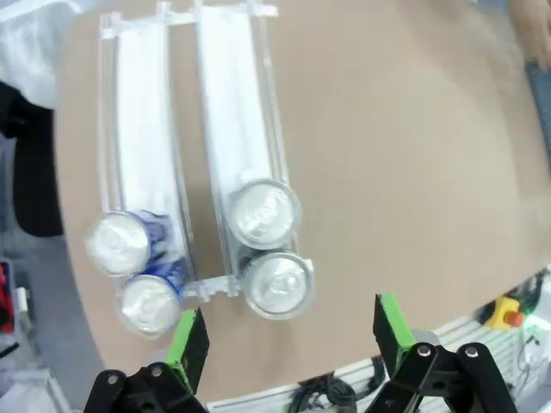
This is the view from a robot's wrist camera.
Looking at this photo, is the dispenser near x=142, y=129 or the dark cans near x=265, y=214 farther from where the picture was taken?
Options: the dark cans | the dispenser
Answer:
the dispenser
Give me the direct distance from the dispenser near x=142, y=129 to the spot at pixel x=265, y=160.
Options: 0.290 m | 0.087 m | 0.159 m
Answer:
0.159 m
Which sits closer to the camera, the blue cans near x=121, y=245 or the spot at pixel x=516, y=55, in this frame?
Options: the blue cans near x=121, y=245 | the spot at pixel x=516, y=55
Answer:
the blue cans near x=121, y=245
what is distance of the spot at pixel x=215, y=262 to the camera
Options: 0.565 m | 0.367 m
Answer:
0.367 m
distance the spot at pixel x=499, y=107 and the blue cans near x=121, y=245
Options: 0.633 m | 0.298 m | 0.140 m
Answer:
0.633 m
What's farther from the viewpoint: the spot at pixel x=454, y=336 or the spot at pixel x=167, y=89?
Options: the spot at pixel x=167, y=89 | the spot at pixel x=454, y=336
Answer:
the spot at pixel x=454, y=336
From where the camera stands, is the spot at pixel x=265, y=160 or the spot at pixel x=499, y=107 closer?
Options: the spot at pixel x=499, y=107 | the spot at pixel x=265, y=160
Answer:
the spot at pixel x=265, y=160
